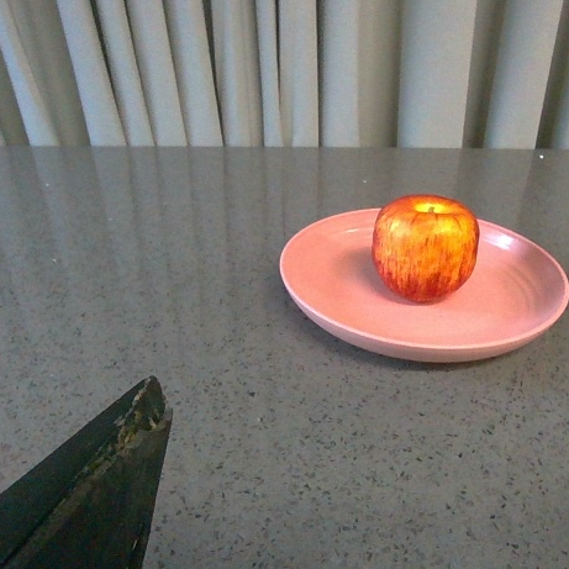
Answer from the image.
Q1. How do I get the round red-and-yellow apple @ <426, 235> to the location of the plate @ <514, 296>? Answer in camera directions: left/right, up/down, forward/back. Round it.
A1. right by 7 cm; down by 4 cm; forward by 4 cm

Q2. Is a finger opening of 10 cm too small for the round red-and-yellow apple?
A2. no

